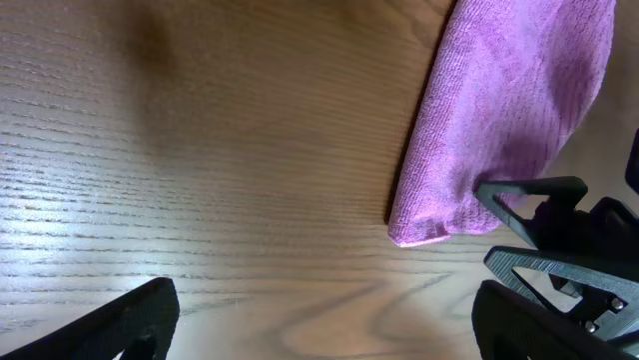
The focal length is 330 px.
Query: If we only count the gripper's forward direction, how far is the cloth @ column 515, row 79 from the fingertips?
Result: 198 mm.
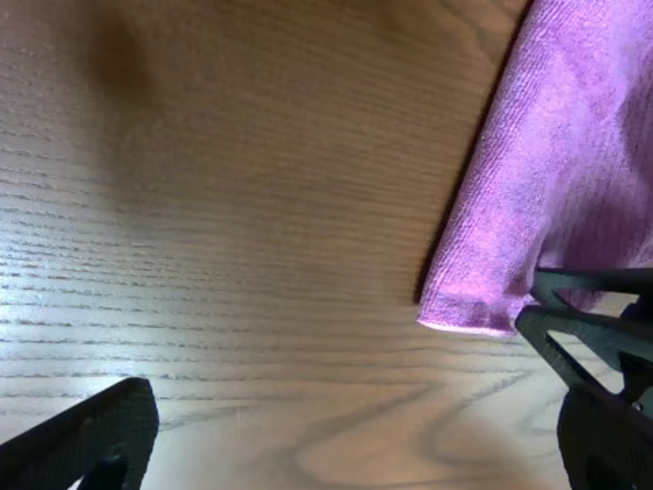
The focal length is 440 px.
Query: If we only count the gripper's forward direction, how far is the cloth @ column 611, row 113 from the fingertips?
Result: 194 mm.
